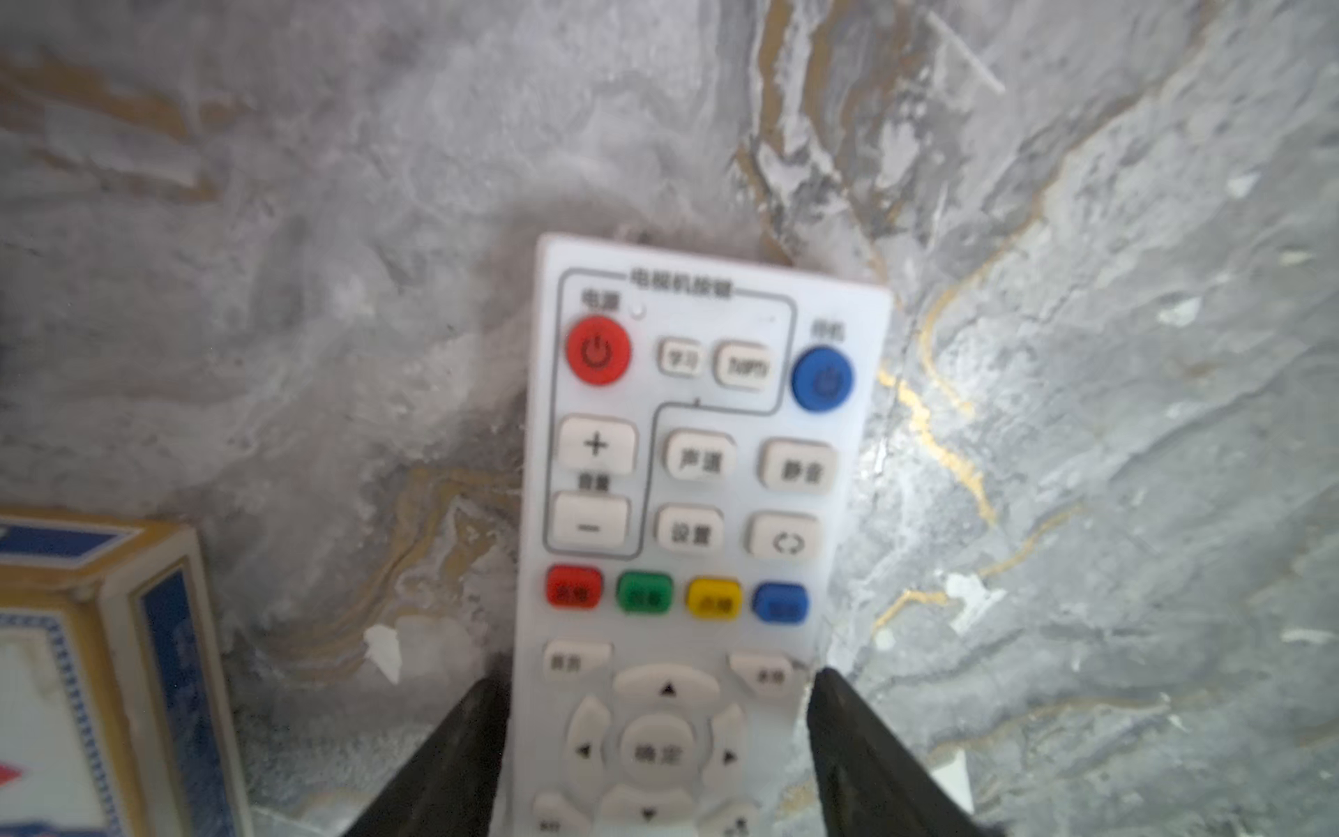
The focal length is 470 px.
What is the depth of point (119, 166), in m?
0.067
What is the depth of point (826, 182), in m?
0.073
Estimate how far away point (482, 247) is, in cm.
7.3
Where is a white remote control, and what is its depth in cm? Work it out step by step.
Pixel: (689, 464)
Opposite edges: (521, 534), (832, 555)
Size in pixels = √((832 - 521)² + (555 - 534)²) = 312 px
True size ≈ 4.8 cm
Distance = focal length × true size / size in pixels = 470 × 4.8 / 312 = 7.2 cm
